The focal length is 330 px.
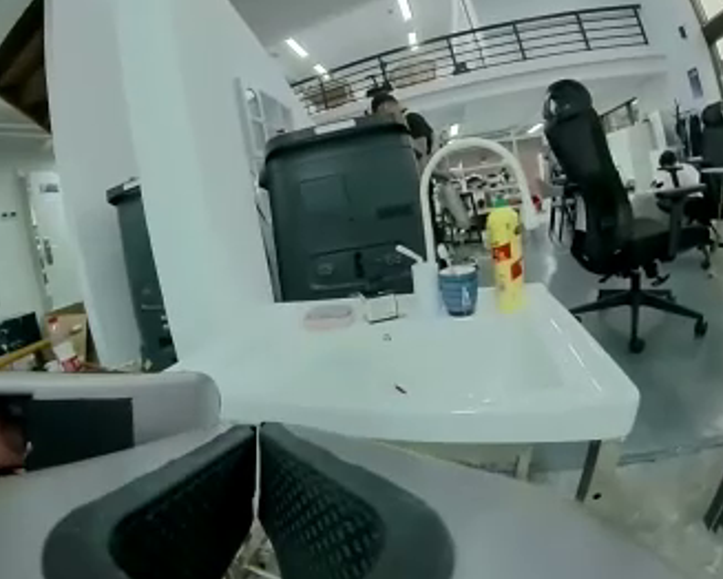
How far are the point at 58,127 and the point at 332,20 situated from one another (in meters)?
5.662

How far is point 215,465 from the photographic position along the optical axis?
0.082 m

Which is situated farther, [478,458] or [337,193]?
[337,193]

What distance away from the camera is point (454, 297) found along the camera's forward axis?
71.2cm

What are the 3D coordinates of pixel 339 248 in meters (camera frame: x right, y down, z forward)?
(-0.072, -0.137, 1.126)

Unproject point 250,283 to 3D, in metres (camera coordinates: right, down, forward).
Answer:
(-0.297, -0.013, 0.871)

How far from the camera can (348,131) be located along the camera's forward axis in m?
1.008

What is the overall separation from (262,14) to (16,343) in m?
6.079

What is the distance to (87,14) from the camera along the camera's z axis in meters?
0.984

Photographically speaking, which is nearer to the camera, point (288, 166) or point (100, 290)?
point (288, 166)

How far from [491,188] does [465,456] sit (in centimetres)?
564.0

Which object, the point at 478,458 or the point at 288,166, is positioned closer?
the point at 478,458

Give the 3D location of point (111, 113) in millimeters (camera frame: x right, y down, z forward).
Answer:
(-1184, -876, 1190)

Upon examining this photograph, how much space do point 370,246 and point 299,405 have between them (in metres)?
0.765

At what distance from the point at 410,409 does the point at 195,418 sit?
1.088 ft

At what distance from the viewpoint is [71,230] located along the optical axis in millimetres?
1117

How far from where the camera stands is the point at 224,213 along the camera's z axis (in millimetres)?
765

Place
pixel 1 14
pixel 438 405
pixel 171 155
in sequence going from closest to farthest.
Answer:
pixel 438 405, pixel 171 155, pixel 1 14

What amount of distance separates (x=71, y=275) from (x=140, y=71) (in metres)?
3.764

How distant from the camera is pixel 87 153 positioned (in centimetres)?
111.8

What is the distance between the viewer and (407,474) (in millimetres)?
83

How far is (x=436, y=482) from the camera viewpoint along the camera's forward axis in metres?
0.079

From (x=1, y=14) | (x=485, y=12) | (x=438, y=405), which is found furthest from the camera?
(x=485, y=12)
